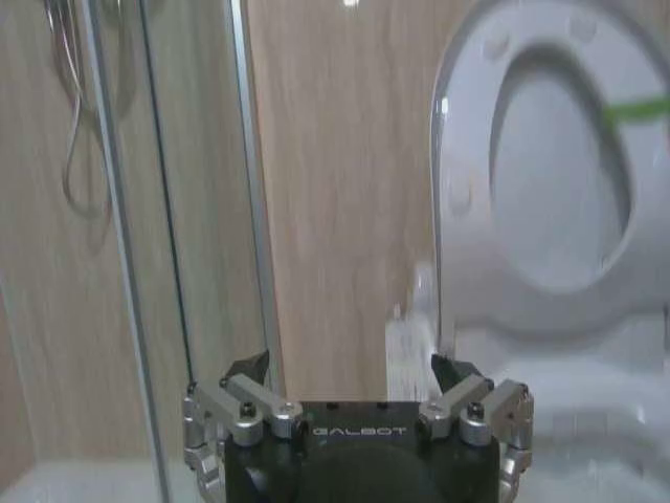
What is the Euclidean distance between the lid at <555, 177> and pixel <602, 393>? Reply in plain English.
I'd say 26.5 cm.

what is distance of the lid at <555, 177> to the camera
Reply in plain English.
It's about 56.7 cm away.

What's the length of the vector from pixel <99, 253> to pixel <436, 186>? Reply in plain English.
The distance is about 91.9 cm.

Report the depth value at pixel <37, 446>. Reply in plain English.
Approximately 101.7 cm.

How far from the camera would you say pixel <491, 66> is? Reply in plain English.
Around 54.4 cm.

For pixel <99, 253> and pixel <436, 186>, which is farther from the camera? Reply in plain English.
My answer is pixel <99, 253>.

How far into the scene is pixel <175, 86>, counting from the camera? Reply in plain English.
It's 85.3 cm away.

